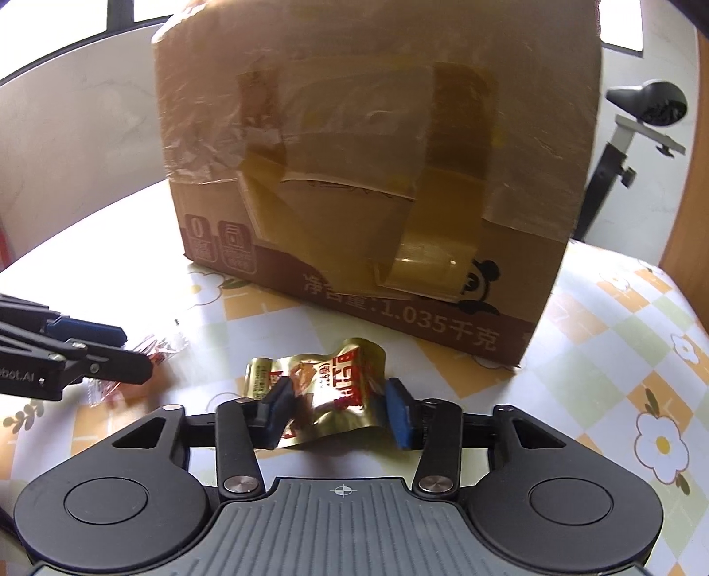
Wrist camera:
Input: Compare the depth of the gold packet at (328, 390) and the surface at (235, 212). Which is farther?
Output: surface at (235, 212)
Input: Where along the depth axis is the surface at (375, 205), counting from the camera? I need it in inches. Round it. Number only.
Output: 7
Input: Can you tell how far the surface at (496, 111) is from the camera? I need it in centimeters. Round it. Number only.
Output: 12
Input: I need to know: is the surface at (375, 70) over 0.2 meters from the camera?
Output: No.
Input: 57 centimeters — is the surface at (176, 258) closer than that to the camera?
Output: Yes.
